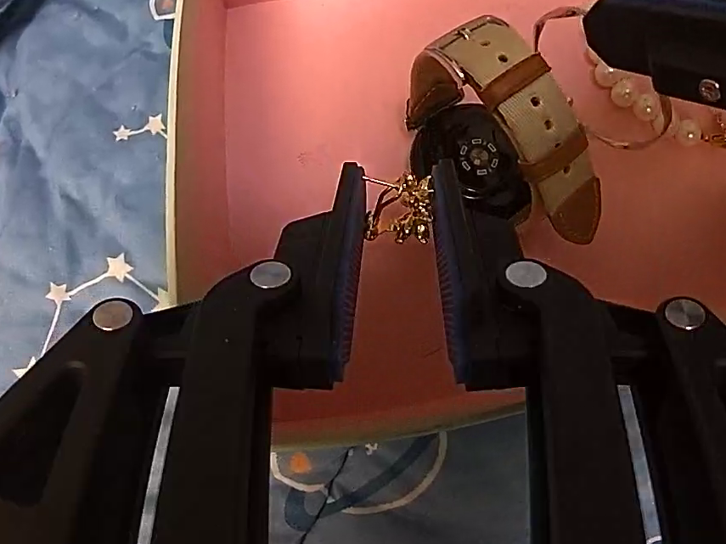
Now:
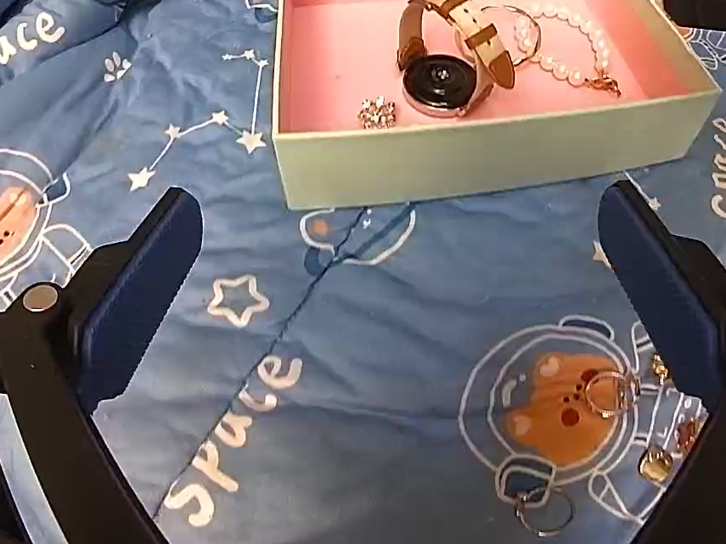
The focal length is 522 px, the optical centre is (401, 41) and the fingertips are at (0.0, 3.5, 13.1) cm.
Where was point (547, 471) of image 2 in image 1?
out of view
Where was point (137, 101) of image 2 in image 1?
[3, 232]
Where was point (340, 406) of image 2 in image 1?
out of view
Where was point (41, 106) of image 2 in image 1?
out of view
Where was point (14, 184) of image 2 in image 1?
out of view
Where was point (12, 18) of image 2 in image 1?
out of view
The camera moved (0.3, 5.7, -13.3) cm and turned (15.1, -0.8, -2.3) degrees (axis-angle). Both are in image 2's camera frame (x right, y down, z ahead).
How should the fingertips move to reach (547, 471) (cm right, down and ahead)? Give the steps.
In image 1: out of view, so can't triangulate
Depth ≈ 12.6 cm
Right of the camera ≈ 4.9 cm
Down from the camera ≈ 14.5 cm
Offset = (right, down, depth) - fingertips = (4.9, 14.5, 12.6) - (0.0, 3.5, 13.1) = (4.9, 11.0, -0.5) cm
Between the fingers? no
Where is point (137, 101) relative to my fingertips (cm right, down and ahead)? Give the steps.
In image 1: (3, 232)
Lens distortion: too large to triangulate
Depth ≈ 24.1 cm
Right of the camera ≈ -13.5 cm
Down from the camera ≈ 3.0 cm
Offset = (right, down, depth) - fingertips = (-13.5, 3.0, 24.1) - (0.0, 3.5, 13.1) = (-13.5, -0.5, 11.0) cm
Between the fingers? no
